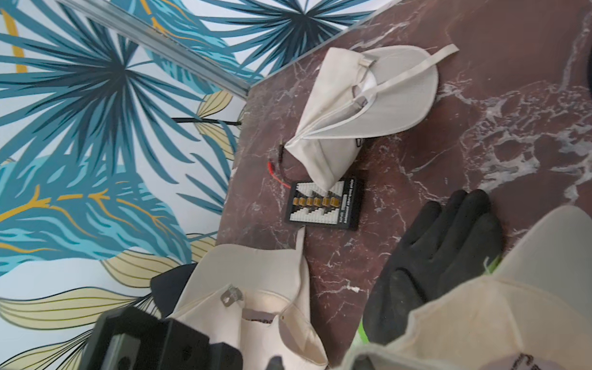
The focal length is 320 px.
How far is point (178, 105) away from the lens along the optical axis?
0.787m

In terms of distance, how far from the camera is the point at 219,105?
85.4 centimetres

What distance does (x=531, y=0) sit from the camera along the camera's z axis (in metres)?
0.326

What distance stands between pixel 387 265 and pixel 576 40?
0.276m

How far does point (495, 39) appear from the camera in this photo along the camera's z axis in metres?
0.347

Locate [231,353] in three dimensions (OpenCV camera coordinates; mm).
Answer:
(-31, 77, 161)

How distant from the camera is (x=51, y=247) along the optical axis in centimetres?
61.9

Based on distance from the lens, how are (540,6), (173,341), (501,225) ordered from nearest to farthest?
(173,341) < (501,225) < (540,6)

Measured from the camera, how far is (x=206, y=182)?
81.3 cm

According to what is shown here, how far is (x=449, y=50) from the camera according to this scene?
385 millimetres

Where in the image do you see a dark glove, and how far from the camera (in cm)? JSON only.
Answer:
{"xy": [432, 254], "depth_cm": 32.0}

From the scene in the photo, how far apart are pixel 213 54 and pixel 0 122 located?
0.413m

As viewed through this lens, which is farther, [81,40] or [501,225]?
[81,40]

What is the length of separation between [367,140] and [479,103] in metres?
0.154

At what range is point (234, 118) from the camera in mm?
879

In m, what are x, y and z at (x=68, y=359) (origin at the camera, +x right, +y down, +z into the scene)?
(-0.418, 0.301, 0.622)

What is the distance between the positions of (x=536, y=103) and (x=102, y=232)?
0.739m

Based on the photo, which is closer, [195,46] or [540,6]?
[540,6]
